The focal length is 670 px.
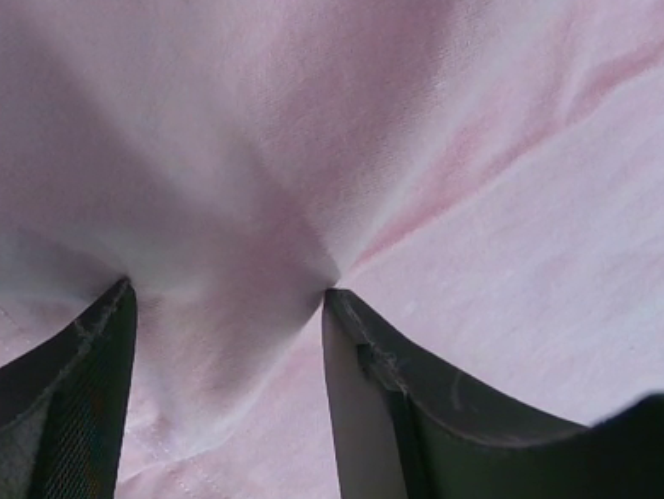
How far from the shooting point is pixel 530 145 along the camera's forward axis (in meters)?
0.170

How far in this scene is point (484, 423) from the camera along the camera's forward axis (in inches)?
2.99

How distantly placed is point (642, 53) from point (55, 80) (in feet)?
0.437

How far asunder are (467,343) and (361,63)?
11.2 cm

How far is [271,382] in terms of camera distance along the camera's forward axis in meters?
0.189

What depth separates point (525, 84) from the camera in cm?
15.7

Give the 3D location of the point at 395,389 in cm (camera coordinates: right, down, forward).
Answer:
(0.8, 1.8, 8.9)

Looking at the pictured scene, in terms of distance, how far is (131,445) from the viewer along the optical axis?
0.183 metres

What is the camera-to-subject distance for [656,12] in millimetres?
158

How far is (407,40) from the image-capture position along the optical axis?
5.12 inches

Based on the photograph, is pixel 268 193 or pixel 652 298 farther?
pixel 652 298

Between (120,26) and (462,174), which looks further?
(462,174)

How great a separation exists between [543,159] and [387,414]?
11.1 cm

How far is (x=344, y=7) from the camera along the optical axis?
0.125 meters

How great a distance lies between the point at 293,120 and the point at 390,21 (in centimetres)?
2.7

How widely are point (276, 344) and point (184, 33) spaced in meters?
0.086

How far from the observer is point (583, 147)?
6.99 inches

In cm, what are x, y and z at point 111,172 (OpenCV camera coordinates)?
(-4.3, -1.5, 12.6)

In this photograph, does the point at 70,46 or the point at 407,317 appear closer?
the point at 70,46

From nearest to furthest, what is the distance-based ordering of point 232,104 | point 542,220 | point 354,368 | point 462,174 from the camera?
1. point 354,368
2. point 232,104
3. point 462,174
4. point 542,220

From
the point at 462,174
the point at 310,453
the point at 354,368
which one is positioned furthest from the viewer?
the point at 310,453

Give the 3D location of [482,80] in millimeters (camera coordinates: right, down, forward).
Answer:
(31, -35, 143)

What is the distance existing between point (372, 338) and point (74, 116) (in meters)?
0.066
